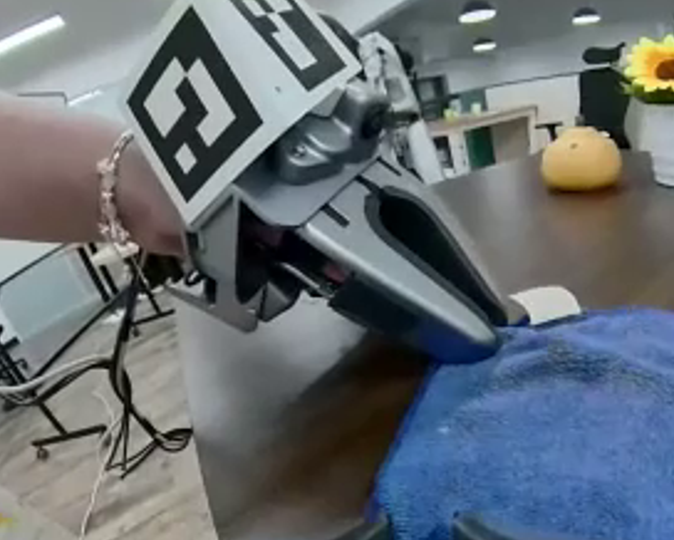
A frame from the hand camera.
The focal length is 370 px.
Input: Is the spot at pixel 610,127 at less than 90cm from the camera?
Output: No.
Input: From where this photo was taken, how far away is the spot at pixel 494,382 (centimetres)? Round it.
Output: 14
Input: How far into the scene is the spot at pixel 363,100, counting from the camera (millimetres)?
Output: 161
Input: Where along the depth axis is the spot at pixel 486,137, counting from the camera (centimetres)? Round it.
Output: 321
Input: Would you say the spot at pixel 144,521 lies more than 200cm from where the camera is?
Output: No.
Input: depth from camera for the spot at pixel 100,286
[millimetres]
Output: 3499
